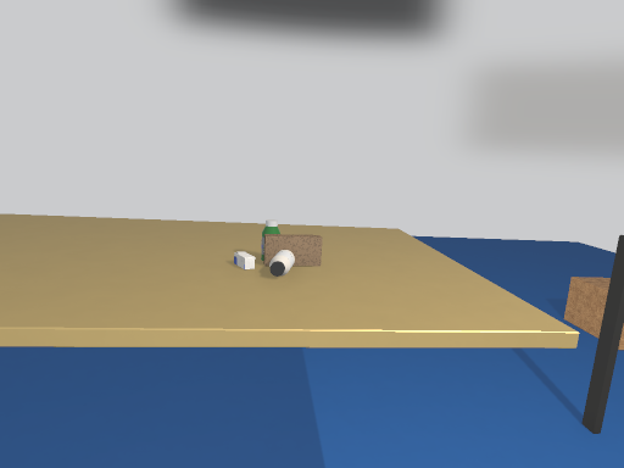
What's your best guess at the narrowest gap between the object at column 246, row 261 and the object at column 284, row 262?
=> 0.042 m.
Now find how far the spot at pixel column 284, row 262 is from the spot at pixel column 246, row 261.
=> 0.100 m.
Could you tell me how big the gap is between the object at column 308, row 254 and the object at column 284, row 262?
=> 0.012 m.
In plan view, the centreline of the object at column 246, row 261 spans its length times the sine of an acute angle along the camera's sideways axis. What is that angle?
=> 35°.
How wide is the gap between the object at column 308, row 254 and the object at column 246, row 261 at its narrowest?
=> 0.031 m.
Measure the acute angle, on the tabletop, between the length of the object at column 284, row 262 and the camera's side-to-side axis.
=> 83°.
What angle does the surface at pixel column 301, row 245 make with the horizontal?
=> 90°.
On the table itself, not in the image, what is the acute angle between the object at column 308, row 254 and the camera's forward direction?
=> 78°.
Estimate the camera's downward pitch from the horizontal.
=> 11°.
